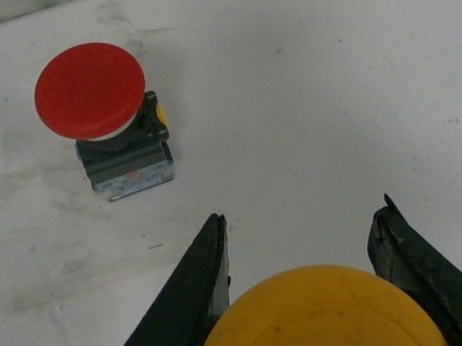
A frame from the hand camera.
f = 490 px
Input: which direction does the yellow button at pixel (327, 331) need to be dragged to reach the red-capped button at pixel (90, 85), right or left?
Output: left
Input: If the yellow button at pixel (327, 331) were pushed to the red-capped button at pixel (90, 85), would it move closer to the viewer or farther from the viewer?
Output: farther
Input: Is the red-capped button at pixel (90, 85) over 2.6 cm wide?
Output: yep
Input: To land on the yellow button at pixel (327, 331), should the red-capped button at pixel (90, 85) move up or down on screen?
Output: down
